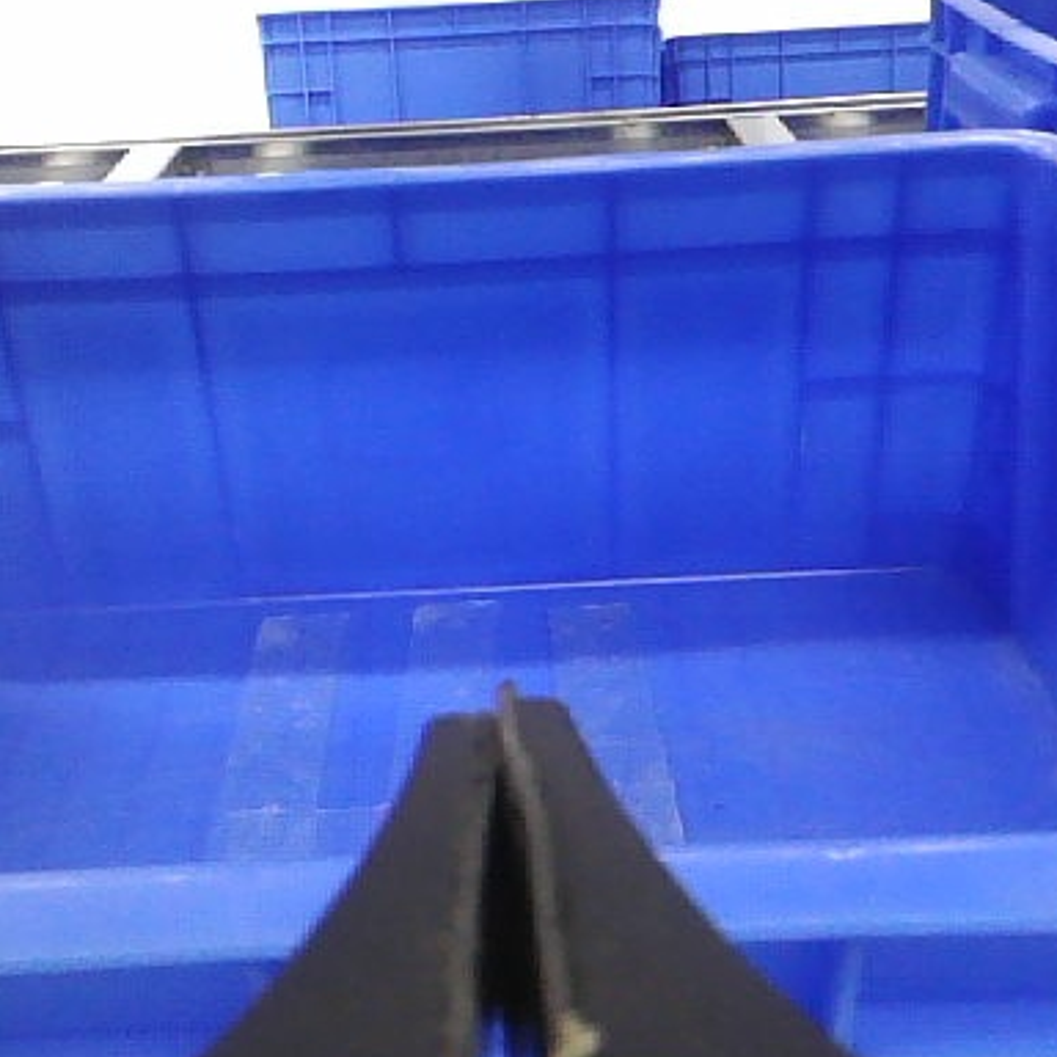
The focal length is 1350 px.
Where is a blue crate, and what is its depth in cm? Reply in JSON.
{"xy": [551, 56], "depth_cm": 149.1}
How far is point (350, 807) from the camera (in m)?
0.411
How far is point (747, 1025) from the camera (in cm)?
6.9
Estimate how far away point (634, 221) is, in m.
0.440
